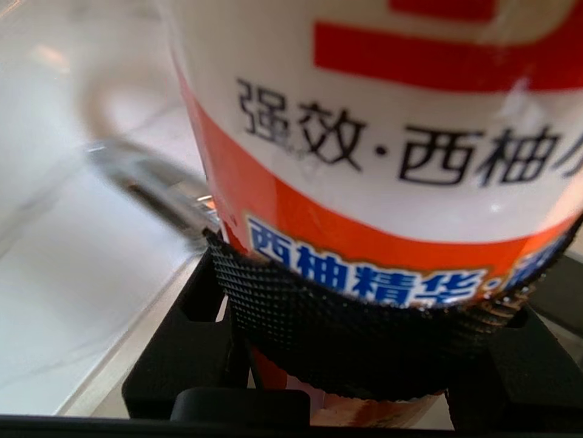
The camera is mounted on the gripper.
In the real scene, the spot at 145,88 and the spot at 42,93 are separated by 9.9 cm, point to point.
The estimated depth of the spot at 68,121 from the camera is 39.7 cm.
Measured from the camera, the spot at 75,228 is 44.8 cm away.
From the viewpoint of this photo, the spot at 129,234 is 50.0 cm away.
